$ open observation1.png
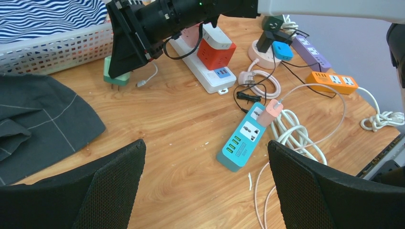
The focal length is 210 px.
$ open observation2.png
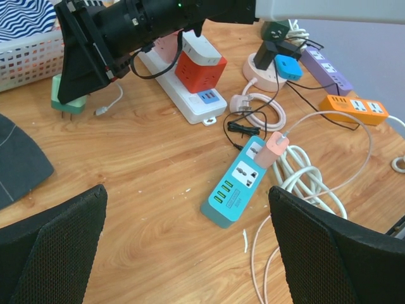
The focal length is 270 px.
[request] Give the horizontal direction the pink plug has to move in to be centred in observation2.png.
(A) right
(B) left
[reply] (B)
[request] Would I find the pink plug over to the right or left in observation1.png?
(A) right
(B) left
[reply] (A)
